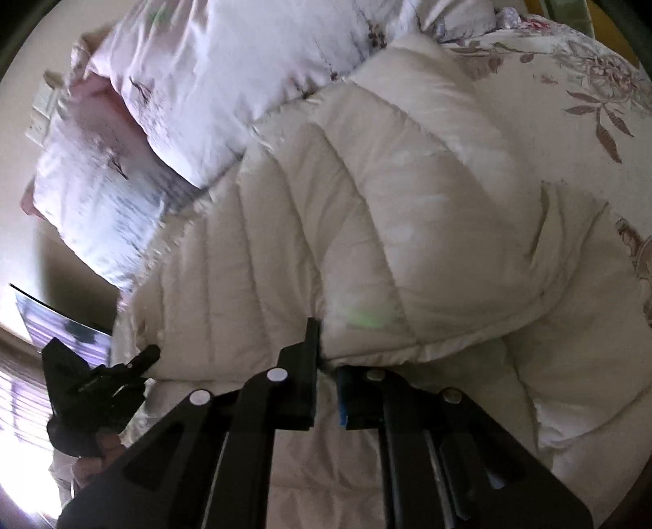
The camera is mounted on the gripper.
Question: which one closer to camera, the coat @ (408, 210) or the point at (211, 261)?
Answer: the coat @ (408, 210)

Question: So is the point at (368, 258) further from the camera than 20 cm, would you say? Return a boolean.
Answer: false

